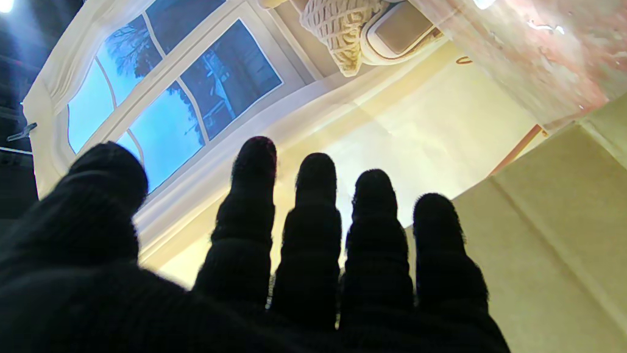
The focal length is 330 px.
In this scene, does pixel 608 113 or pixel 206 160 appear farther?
pixel 206 160

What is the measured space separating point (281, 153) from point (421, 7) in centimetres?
36.7

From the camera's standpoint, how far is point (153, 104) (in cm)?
79.8

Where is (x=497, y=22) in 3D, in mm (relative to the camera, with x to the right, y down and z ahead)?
(185, -156, 343)

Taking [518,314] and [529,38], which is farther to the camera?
[529,38]

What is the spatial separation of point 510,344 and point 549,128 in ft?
1.224

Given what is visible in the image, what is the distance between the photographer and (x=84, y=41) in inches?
37.25

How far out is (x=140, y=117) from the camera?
809mm

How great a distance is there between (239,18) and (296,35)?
0.155 metres

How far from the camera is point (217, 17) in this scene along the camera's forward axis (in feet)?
2.542

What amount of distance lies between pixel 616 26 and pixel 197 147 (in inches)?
27.27

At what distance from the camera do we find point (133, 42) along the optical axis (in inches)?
33.88

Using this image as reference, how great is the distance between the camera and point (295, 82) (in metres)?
0.681

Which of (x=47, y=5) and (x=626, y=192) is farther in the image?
(x=47, y=5)

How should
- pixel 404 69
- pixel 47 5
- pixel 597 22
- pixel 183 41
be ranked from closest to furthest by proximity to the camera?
pixel 597 22 < pixel 404 69 < pixel 183 41 < pixel 47 5

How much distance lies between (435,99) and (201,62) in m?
0.530

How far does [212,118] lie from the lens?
2.401 feet

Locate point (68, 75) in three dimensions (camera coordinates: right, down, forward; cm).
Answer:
(-75.7, -31.2, 94.9)

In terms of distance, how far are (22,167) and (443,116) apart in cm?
331.0

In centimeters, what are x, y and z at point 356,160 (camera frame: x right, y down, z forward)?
(8.1, -3.3, 64.8)

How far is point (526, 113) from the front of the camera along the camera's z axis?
537 mm

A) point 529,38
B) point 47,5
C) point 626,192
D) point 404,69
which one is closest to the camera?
point 626,192

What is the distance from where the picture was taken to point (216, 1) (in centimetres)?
78.6
